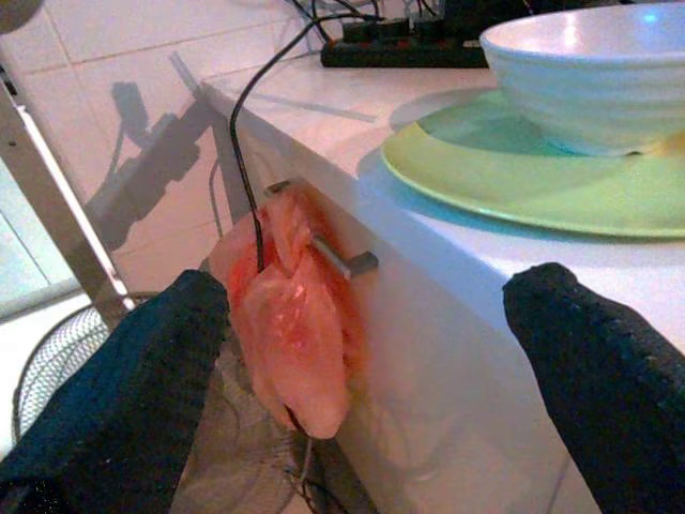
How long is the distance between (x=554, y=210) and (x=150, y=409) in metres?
0.199

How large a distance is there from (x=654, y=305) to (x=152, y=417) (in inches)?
6.86

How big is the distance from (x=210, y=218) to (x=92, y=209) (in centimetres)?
17.2

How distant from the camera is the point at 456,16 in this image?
48.1cm

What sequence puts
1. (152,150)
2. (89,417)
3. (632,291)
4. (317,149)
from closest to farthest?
(89,417) < (632,291) < (317,149) < (152,150)

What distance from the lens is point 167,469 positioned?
7.1cm

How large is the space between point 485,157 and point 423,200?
56mm

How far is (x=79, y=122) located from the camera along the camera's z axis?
585 millimetres

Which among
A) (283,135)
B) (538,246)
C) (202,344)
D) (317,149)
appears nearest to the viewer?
(202,344)

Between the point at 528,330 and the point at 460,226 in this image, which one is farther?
the point at 460,226

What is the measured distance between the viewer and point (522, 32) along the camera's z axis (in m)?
0.294

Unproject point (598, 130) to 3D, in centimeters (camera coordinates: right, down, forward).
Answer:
(13.7, -6.5, 22.8)

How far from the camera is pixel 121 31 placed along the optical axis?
0.555 meters

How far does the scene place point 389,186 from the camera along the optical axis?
264mm

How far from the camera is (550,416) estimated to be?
0.088m

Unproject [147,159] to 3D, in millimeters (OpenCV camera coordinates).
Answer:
(-290, -138, 641)

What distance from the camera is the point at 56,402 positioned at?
63mm

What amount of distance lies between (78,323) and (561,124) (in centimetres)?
76.7

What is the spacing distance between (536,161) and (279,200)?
250 mm

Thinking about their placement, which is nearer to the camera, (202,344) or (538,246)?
(202,344)

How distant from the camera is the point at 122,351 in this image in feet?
0.228

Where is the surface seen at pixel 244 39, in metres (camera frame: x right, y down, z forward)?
(-0.140, -0.305, 0.618)

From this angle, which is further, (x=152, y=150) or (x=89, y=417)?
(x=152, y=150)
